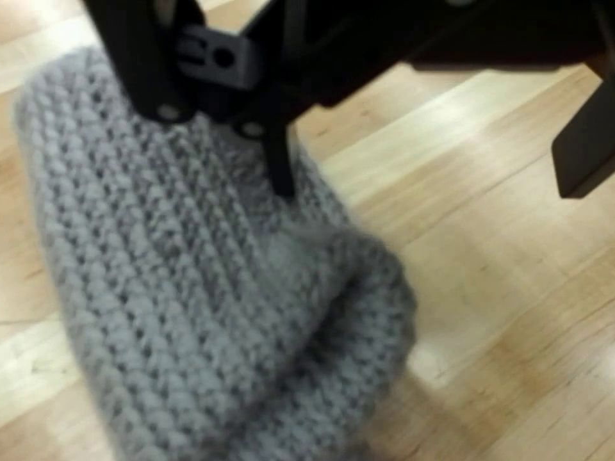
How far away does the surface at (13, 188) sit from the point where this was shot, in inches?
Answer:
8.0 inches
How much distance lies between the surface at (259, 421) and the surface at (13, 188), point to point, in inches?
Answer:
5.7 inches
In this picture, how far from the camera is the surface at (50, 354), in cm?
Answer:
18.3 centimetres
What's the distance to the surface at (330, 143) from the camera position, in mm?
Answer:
218 millimetres
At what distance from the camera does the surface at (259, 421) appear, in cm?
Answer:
14.2 centimetres
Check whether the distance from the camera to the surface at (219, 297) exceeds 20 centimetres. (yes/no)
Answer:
no
